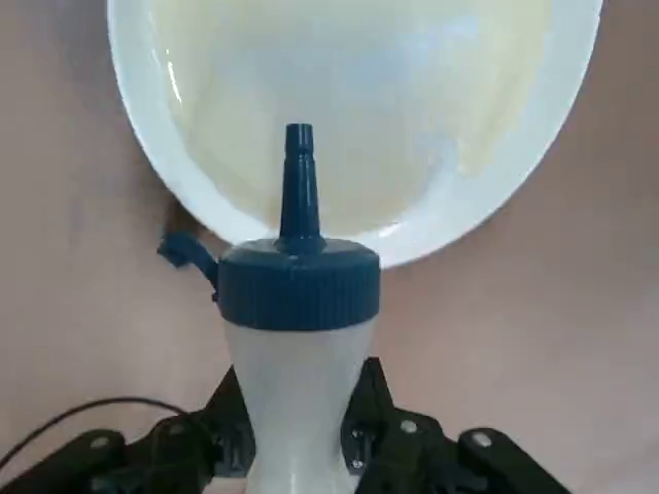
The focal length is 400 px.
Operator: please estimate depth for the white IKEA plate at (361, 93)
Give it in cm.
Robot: Around 17.5 centimetres.
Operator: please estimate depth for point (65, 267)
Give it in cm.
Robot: Around 19.3 centimetres.
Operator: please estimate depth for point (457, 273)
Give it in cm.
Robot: Around 25.2 centimetres.
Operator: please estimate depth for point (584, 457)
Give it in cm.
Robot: Around 47.0 centimetres.
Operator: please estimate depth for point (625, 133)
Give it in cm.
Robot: Around 21.9 centimetres.
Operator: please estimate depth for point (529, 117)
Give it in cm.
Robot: Around 18.0 centimetres.
